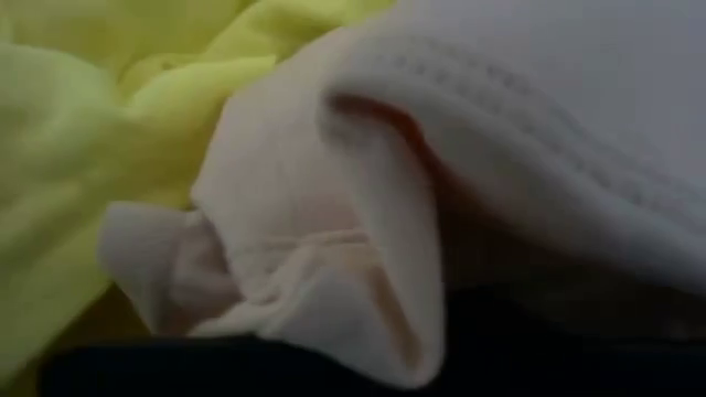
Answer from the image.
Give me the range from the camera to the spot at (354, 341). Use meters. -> ~0.058 meters
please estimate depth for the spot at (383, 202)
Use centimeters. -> ~6.4 centimeters
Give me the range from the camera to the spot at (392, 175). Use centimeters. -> ~6.4 centimeters
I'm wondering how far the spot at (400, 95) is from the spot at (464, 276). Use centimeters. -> ~4.1 centimeters
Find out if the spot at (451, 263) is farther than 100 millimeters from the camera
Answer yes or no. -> No
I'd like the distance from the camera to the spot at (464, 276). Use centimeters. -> ~7.7 centimeters
